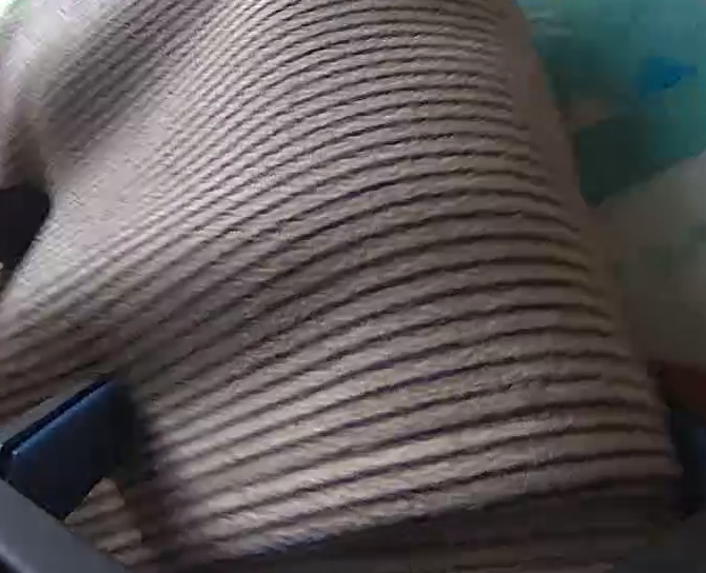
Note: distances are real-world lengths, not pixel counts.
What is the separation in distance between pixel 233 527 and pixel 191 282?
39mm

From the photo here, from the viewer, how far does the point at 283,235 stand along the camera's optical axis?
0.120m

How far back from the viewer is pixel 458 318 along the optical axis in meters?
0.109

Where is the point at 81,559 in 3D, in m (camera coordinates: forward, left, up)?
(0.068, 0.025, -0.026)

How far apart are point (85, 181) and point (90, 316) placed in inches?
1.91

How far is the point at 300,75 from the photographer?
0.130 metres

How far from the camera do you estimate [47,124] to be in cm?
17.5

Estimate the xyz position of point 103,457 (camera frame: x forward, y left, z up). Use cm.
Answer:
(11.8, 3.9, -2.8)

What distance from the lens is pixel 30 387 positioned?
0.432ft

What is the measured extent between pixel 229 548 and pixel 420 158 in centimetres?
6.6

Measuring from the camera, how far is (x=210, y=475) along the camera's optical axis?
0.388 feet

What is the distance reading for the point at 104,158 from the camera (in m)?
0.163

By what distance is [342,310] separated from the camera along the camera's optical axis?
11.5cm

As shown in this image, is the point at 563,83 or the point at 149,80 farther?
the point at 563,83

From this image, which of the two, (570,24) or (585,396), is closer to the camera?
(585,396)

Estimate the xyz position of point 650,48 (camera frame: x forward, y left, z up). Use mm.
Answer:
(194, -80, 62)

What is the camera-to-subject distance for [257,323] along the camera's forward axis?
0.391 ft

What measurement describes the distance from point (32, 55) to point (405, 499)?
0.482ft

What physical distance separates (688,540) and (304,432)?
0.194ft

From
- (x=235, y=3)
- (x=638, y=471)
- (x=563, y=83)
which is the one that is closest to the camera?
(x=638, y=471)

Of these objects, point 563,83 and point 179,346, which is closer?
point 179,346

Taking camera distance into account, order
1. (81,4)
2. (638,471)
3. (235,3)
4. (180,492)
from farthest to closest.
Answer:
(81,4)
(235,3)
(180,492)
(638,471)
